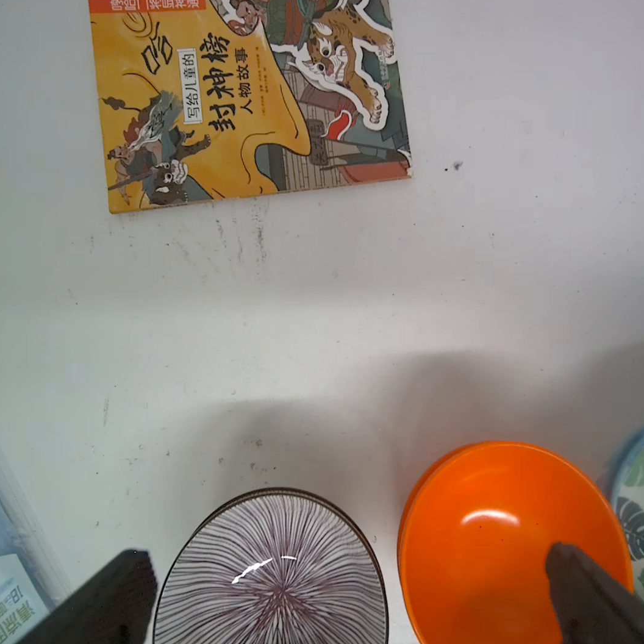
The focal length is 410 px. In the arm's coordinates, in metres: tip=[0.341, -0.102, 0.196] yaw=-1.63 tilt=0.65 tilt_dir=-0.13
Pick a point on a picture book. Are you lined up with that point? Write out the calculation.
Picture book: pixel (250, 93)
Spot straight below the gripper: (336, 467)
Gap right in the image ≈ -0.067 m
Gap up in the image ≈ 0.262 m
Image right, in the arm's axes = (cos(yaw), sin(yaw)) = (cos(-1.63), sin(-1.63)) = (-0.059, -0.998)
Image up, in the arm's axes = (-sin(yaw), cos(yaw)) = (0.998, -0.059)
Move = gap right × image right + gap up × image up = -0.067 × (-0.059, -0.998) + 0.262 × (0.998, -0.059) = (0.265, 0.051) m
Goal = tip + move = (0.341, -0.102) + (0.265, 0.051) = (0.606, -0.051) m
Length of the move = √(0.265² + 0.051²) = 0.270 m
Lined up (within 0.02 m)? 0.270 ≥ 0.02, so no
